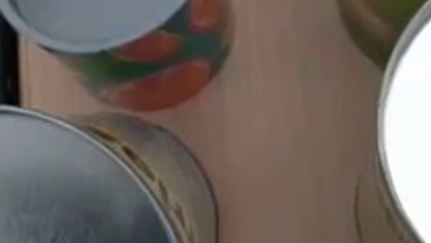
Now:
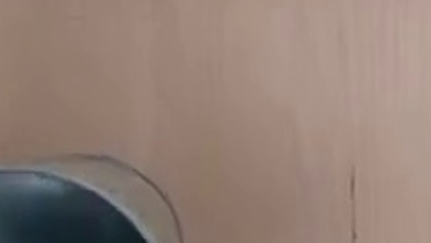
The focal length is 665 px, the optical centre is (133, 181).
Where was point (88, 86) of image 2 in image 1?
out of view
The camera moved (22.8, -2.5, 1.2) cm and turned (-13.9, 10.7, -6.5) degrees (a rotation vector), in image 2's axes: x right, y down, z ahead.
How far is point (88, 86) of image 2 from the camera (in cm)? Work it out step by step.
Same point in image 1: out of view, so can't triangulate
Estimated depth ≈ 23.1 cm
